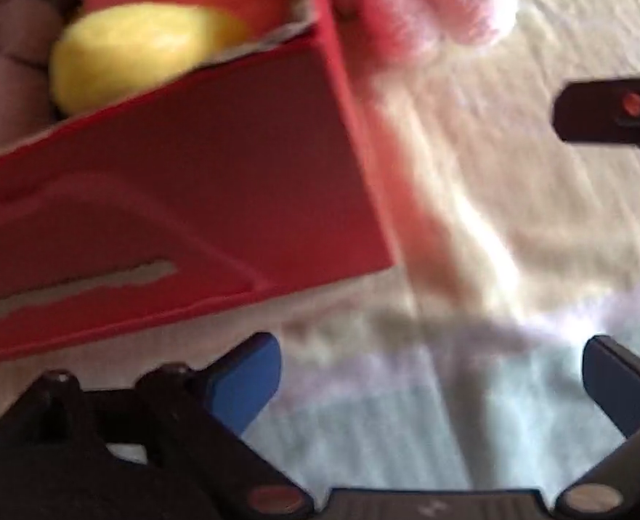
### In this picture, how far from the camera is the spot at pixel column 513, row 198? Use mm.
approx. 208 mm

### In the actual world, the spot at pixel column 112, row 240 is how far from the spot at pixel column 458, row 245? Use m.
approx. 0.128 m

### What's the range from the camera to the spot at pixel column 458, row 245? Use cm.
approx. 20.6 cm

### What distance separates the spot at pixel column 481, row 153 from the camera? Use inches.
approx. 8.6 in

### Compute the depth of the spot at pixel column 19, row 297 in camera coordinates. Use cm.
approx. 16.7 cm

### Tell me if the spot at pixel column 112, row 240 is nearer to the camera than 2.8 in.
no

